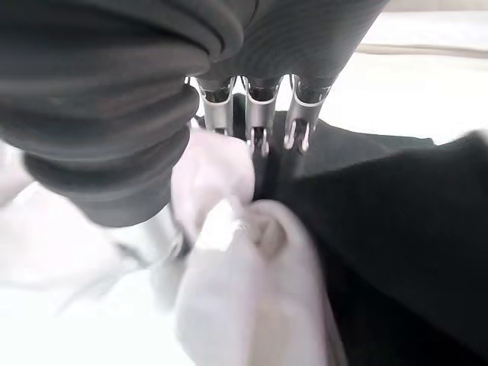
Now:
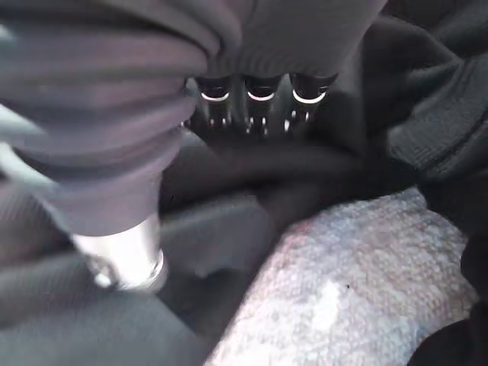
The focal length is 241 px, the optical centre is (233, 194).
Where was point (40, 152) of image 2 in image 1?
on the gripper
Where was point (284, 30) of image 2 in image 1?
on the gripper
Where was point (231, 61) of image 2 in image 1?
on the gripper
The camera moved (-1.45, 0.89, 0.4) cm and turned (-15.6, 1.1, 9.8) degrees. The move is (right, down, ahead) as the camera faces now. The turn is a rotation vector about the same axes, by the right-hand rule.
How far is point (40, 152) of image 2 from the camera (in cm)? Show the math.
In image 1: it moves with the camera, so can't triangulate
Estimated depth ≈ 5.3 cm
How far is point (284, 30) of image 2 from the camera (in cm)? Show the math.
In image 1: it moves with the camera, so can't triangulate
Estimated depth ≈ 6.6 cm
